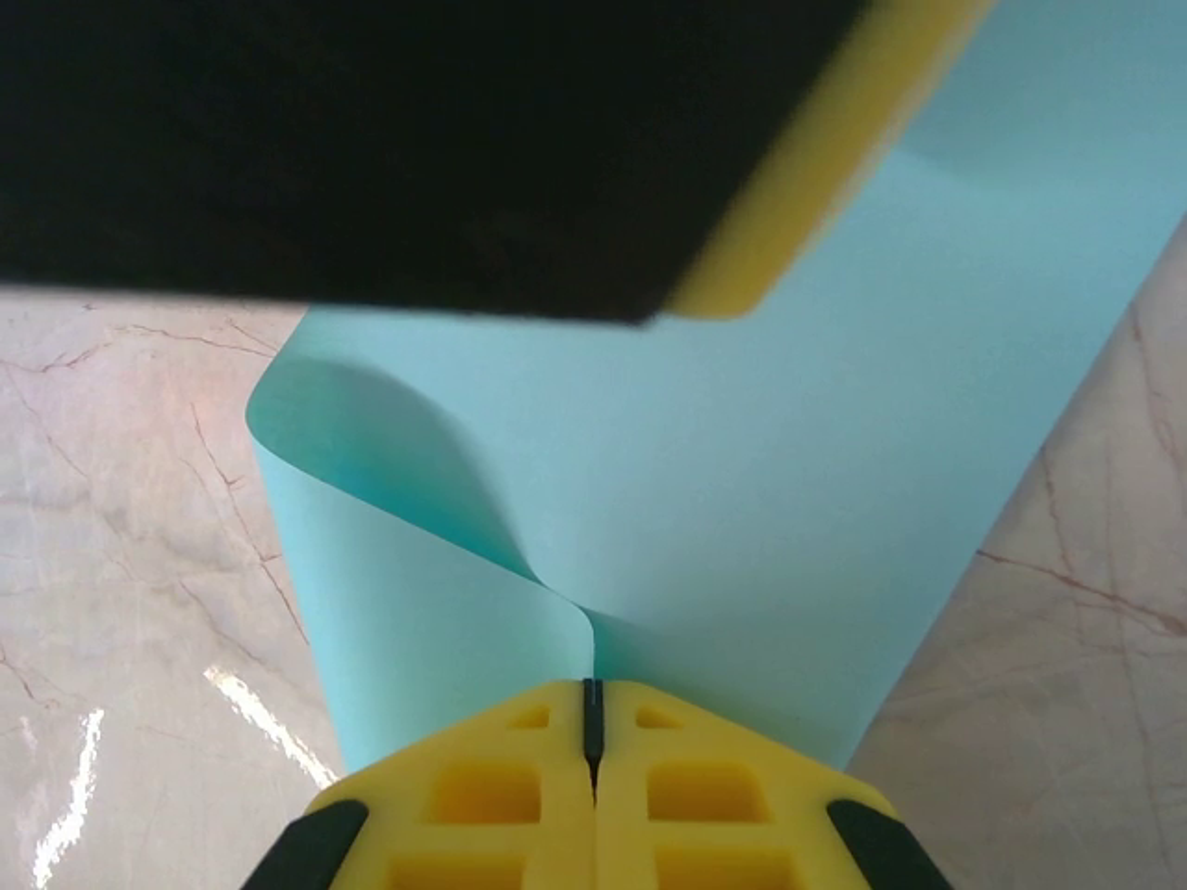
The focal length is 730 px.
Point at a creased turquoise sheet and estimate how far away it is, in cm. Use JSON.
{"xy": [761, 495], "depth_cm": 8.5}
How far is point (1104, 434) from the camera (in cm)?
7.1
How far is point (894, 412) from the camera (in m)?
0.079
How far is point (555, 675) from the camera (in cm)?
9.7
